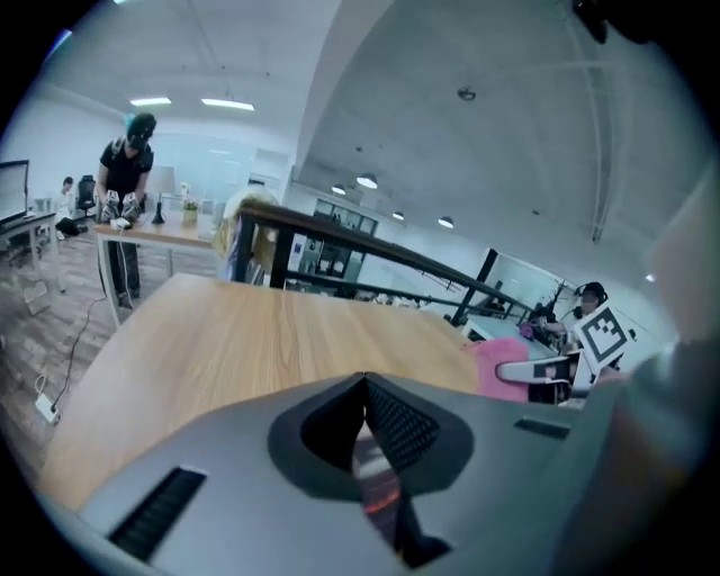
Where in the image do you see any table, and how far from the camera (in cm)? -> (260,336), 33.3 cm
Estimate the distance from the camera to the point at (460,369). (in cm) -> 47.2 cm
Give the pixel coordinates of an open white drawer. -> no open white drawer in this image
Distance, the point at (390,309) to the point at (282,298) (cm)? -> 44.9 cm
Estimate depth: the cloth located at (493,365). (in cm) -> 20.3 cm
